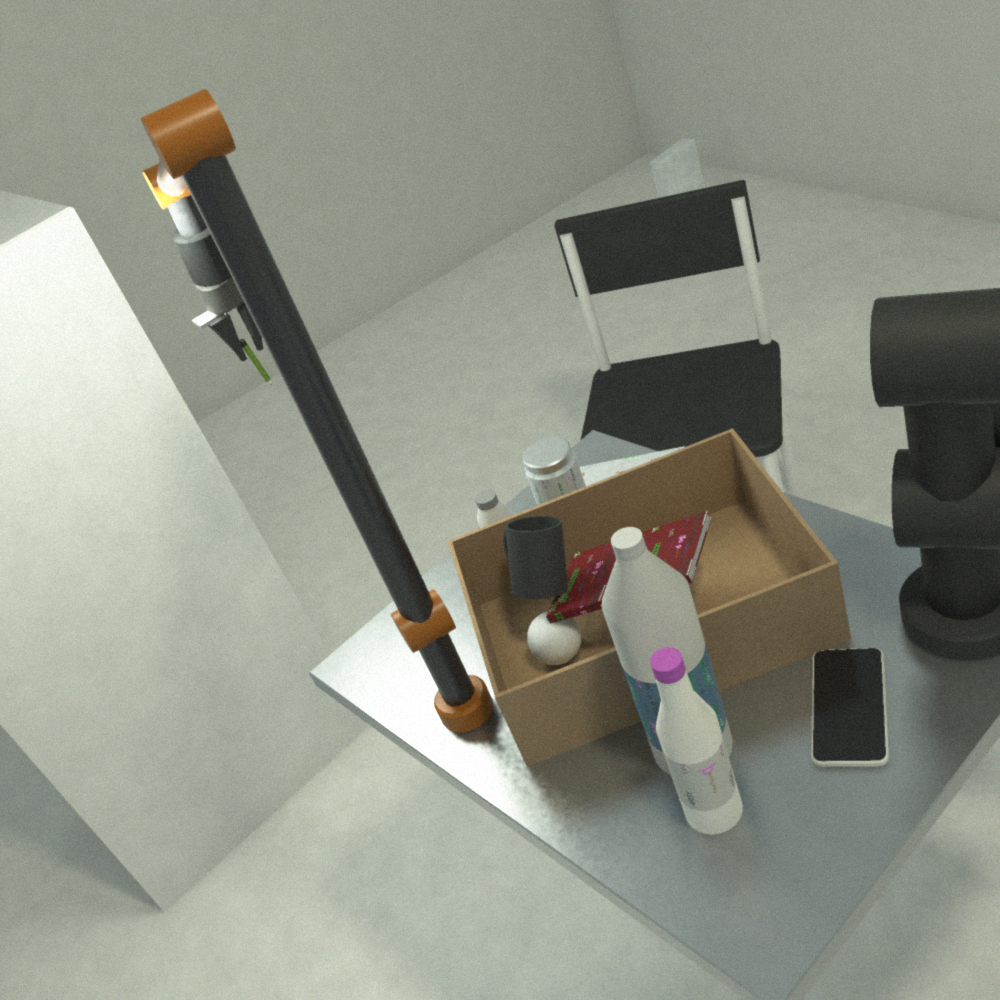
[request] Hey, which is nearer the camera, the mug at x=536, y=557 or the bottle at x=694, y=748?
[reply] bottle
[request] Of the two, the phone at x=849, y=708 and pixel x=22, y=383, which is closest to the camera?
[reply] phone at x=849, y=708
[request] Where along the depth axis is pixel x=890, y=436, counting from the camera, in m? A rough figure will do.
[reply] 2.9
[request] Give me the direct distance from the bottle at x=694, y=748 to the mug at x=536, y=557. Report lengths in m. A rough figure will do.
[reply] 0.4
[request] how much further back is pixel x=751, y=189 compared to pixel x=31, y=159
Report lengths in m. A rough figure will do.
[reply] 0.7
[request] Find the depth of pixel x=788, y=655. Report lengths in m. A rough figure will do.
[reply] 1.3
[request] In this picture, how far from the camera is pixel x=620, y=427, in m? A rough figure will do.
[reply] 2.5
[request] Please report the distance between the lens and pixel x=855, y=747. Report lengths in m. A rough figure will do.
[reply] 1.2
